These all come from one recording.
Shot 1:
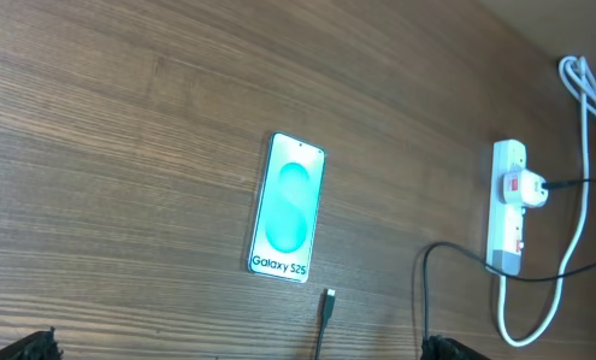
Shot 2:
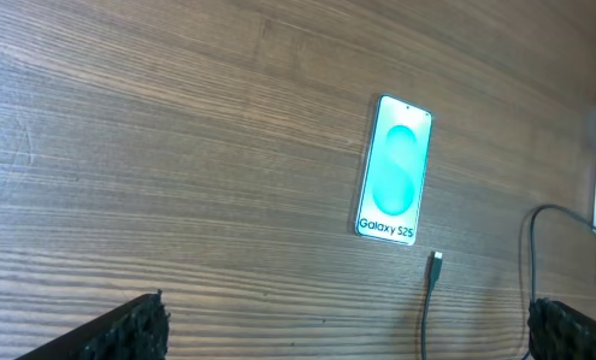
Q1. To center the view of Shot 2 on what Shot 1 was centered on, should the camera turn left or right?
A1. Right

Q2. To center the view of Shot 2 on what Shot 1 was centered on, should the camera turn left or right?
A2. Right

